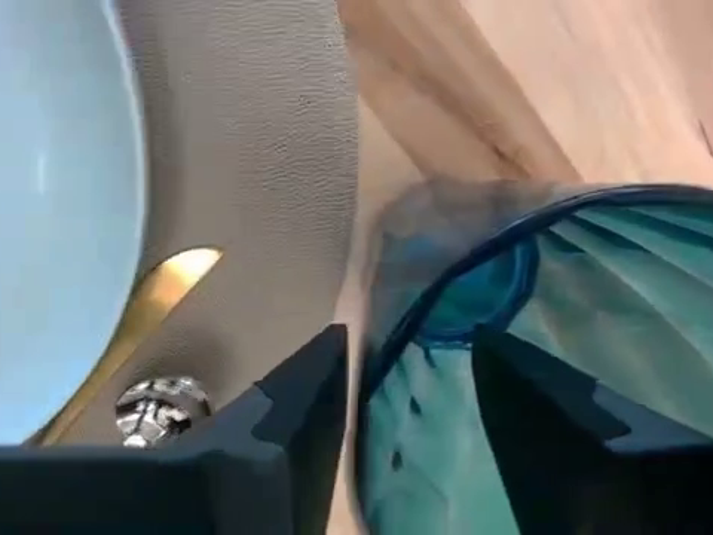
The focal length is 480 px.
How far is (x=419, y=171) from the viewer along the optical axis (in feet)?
0.570

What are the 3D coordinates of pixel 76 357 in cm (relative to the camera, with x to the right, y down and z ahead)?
(-9.8, 3.1, 17.3)

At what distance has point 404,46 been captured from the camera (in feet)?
0.530

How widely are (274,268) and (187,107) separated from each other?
0.201 feet

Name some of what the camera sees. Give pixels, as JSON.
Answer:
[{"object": "teal cup", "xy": [605, 349]}]

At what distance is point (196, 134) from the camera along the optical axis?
0.165m

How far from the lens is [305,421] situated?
0.218 feet

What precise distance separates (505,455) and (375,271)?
10.3 cm

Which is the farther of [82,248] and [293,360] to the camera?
[82,248]

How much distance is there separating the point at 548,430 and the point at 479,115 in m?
0.127

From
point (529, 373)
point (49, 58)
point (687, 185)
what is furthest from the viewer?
point (687, 185)

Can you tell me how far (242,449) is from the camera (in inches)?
2.28

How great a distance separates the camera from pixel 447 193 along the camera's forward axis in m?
0.174

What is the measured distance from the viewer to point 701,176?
7.08 inches

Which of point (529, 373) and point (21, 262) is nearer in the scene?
point (529, 373)

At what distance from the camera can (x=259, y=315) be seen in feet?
0.608

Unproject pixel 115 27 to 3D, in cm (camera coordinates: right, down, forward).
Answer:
(-7.2, -7.2, 14.7)

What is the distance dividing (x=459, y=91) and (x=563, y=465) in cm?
13.5
